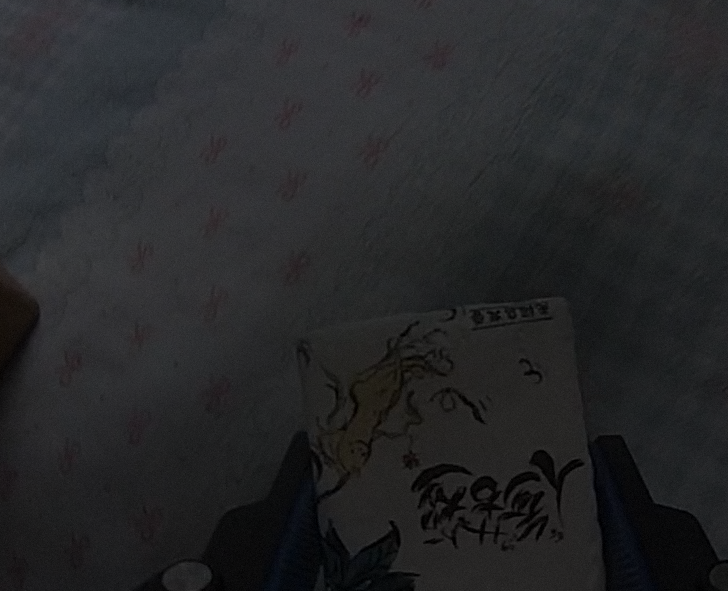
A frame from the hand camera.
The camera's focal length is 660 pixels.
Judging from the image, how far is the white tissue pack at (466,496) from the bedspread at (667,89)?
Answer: Approx. 0.268 m
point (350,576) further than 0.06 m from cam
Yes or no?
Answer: Yes
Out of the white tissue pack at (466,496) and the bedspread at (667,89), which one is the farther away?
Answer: The bedspread
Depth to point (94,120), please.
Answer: Approx. 0.335 m
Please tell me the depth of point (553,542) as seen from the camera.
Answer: Approx. 0.086 m
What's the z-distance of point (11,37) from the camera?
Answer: Approx. 0.372 m
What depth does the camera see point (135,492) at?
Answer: Approx. 0.264 m
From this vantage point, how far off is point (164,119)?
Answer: Approx. 0.326 m
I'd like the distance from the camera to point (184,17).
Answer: Approx. 0.348 m
